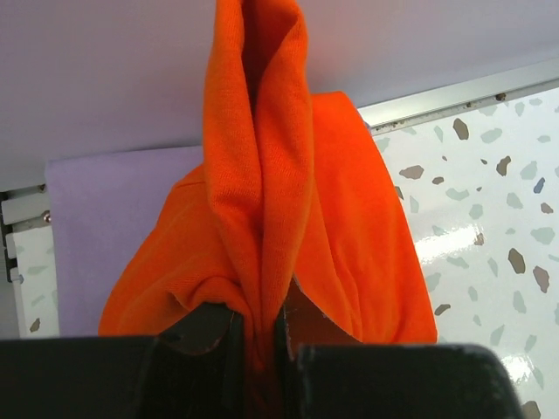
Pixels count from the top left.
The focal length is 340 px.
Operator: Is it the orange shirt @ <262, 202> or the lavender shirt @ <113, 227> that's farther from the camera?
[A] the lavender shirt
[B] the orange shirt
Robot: A
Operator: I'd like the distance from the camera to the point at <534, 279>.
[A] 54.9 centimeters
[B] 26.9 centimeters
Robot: B
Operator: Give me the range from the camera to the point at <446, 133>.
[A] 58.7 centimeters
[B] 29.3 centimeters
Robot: B
